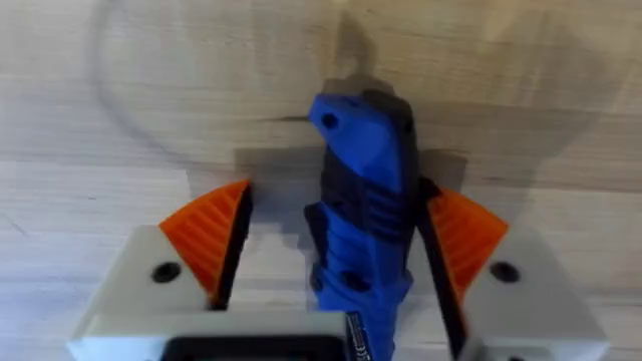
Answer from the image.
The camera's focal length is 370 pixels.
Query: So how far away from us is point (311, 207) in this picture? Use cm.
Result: 20.0
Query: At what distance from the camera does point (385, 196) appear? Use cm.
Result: 17.7
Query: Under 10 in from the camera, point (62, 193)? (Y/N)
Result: Y
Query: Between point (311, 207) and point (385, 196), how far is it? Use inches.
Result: 1.7
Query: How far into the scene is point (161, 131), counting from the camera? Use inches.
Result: 7.1
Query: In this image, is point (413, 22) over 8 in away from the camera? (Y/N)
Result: N
